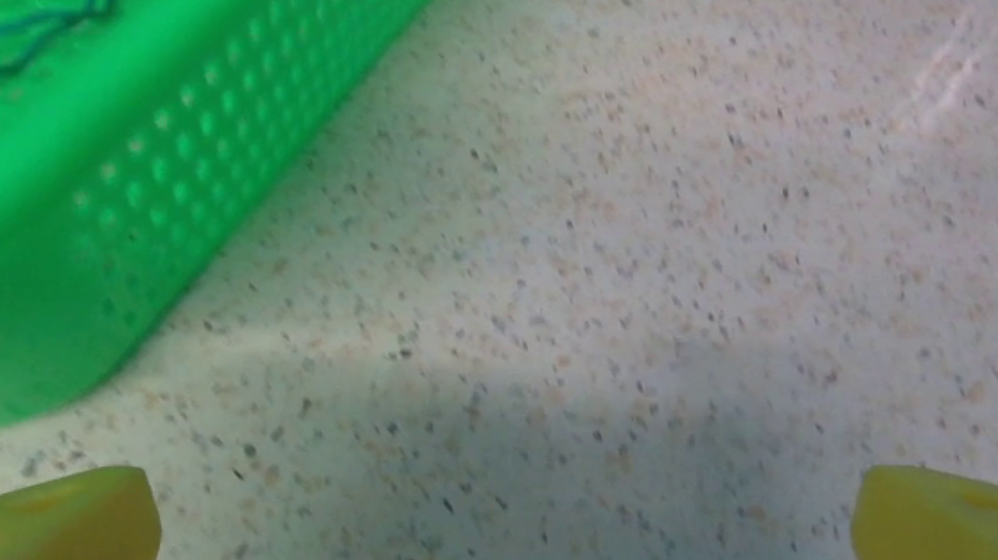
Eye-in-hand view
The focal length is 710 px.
The straight-line distance between the gripper tips and the green basket at <237, 146> is 11.1cm.
